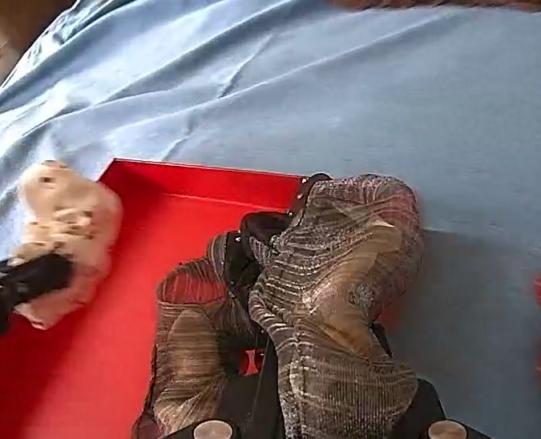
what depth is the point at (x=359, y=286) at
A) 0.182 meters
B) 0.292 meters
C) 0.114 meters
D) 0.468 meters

C) 0.114 meters

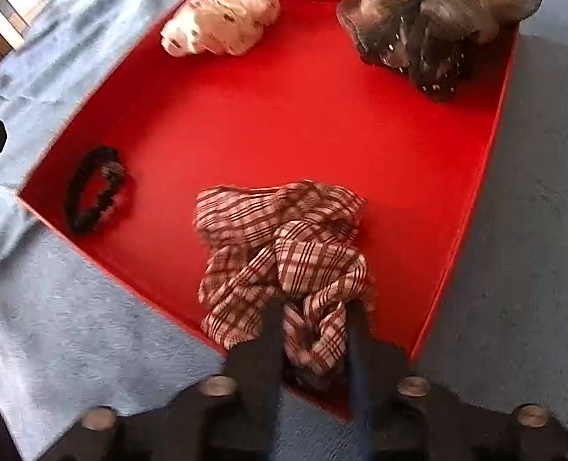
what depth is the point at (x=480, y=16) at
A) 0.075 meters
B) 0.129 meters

B) 0.129 meters

